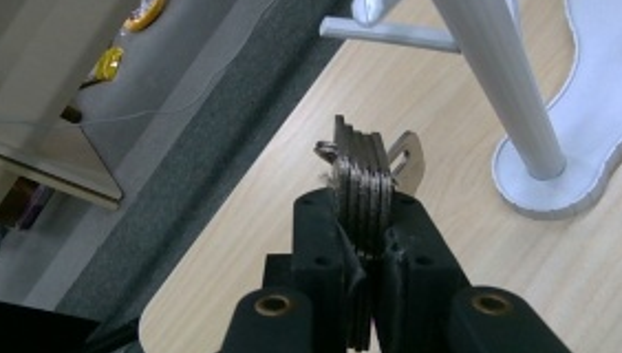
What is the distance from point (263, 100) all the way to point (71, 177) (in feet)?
2.429

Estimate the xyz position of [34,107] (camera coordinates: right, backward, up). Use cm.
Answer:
(-85.2, -148.4, 21.3)

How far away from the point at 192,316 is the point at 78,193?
1478mm

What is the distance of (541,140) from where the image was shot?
0.755 feet

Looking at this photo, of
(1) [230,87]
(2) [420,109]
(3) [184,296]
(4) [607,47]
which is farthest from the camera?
(1) [230,87]

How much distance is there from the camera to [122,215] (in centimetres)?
178.2

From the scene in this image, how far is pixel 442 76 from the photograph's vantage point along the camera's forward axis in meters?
0.347

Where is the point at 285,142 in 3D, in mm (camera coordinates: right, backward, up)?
(-22, -414, 29)

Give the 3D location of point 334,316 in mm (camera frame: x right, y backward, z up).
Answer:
(4, -79, -23)

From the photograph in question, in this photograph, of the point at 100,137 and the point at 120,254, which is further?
the point at 100,137

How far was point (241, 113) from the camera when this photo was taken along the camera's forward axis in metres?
1.593

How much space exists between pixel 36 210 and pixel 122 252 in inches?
32.42

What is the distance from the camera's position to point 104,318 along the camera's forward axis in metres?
1.602

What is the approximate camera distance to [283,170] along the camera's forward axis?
404 millimetres

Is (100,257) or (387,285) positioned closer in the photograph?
(387,285)

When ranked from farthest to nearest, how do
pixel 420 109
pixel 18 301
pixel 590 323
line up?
pixel 18 301
pixel 420 109
pixel 590 323

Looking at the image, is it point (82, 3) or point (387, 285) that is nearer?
point (387, 285)

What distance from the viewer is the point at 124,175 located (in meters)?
1.855

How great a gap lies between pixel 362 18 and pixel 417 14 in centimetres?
30.7

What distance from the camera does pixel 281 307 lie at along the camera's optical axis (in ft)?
0.243

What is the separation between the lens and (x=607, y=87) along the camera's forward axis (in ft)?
0.873

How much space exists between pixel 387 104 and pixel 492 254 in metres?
0.142

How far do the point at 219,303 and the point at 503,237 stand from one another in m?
0.227
